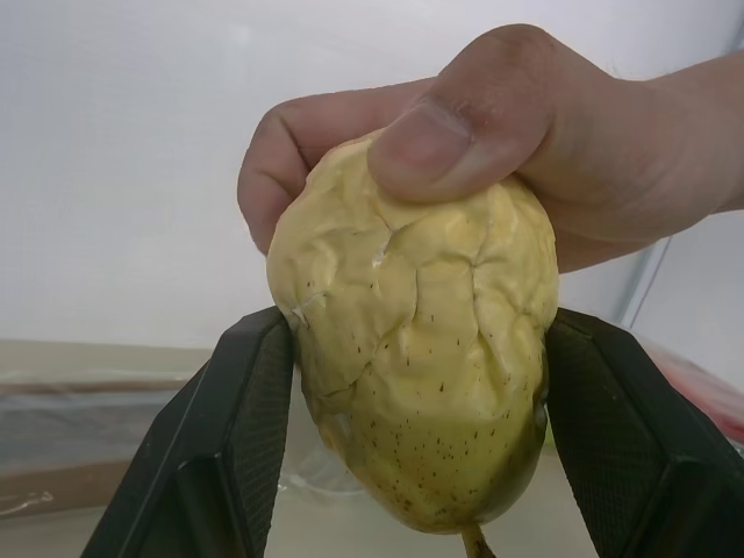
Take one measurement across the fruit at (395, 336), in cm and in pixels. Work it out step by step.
Real size ~ 5.3 cm
Edges: (275, 300), (546, 382)
Size in the image = sqrt((546 - 275)**2 + (382 - 300)**2) = 283 px
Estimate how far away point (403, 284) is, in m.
0.077
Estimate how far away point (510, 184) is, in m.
0.086
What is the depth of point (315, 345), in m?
0.083
